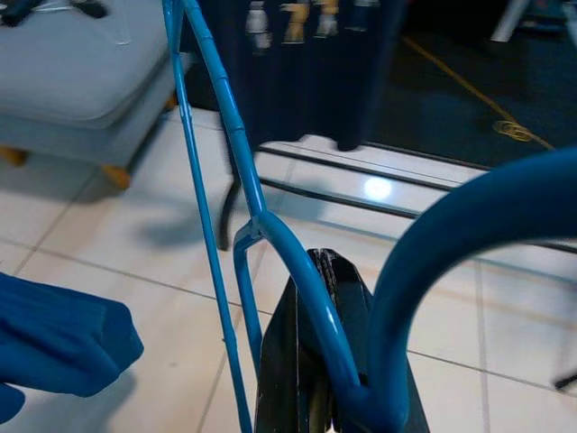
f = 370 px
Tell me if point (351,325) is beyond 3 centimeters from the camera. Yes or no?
yes
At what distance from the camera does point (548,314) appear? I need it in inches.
34.4 inches
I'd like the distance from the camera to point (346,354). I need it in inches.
2.5 inches
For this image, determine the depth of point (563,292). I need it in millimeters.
909 millimeters
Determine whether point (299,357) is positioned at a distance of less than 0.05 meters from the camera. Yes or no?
no
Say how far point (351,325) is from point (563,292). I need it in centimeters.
109.1 centimeters
